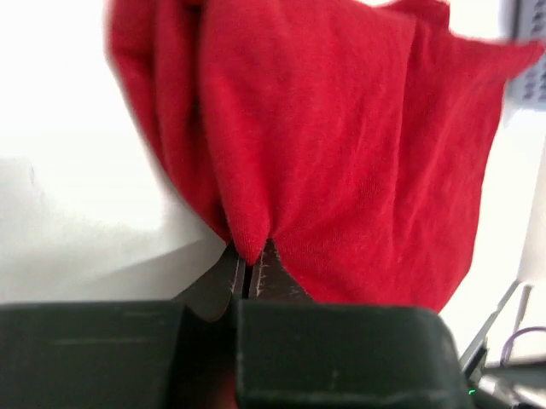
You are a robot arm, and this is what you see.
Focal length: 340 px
- estimated depth of the spot at (205, 255): 0.142 m
- the spot at (221, 133) distance from viewpoint: 0.121 m
- spatial distance the spot at (211, 192) to the spot at (104, 112): 0.045 m
- 3D dist the spot at (503, 15) to the spot at (233, 92): 0.320 m
- camera depth of the spot at (503, 15): 0.303 m
- farther of the spot at (104, 112) and the spot at (211, 192): the spot at (211, 192)
- straight-line distance the spot at (205, 255) to the spot at (188, 52): 0.079 m
